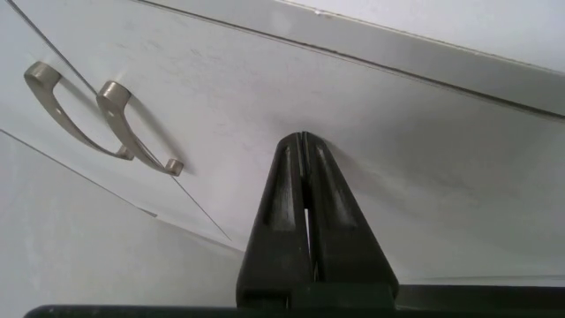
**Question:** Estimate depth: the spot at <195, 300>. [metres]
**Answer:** I'd say 0.696 m.

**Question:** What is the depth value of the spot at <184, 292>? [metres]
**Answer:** 0.704 m.

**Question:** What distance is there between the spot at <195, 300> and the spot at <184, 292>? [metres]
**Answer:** Looks like 0.035 m.

